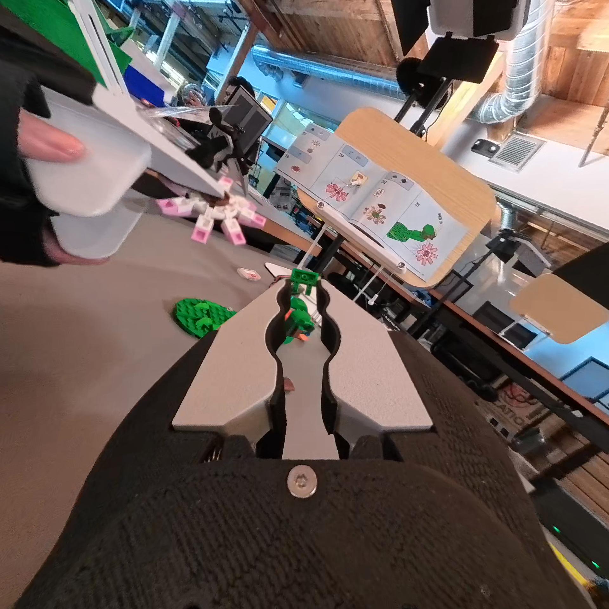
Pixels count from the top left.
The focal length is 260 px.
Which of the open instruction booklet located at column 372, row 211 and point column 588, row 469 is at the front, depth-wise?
Should be the open instruction booklet located at column 372, row 211.
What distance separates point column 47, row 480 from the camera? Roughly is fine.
Roughly 0.1 m from the viewpoint.
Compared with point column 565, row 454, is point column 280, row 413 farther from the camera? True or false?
false
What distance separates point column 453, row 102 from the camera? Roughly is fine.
Somewhere near 2.5 m.
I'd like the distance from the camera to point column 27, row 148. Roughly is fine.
Close to 0.1 m.
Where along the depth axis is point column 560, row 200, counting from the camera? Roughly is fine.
2.9 m.
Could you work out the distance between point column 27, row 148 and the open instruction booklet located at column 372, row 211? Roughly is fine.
About 0.5 m.
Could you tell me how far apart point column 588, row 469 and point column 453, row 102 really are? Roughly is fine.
Approximately 3.9 m.
